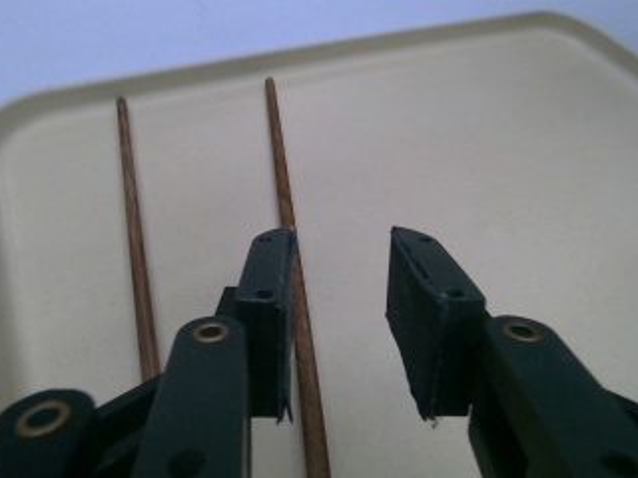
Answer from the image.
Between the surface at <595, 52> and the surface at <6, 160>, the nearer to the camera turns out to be the surface at <6, 160>.
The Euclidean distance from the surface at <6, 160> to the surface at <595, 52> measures 35 cm.
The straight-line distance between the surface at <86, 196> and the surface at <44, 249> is 3 cm.
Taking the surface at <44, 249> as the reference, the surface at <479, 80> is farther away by 11 cm.
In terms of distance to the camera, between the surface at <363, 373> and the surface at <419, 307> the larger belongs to the surface at <363, 373>.
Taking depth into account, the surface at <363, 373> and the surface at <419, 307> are 7 cm apart.
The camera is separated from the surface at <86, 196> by 17 cm.
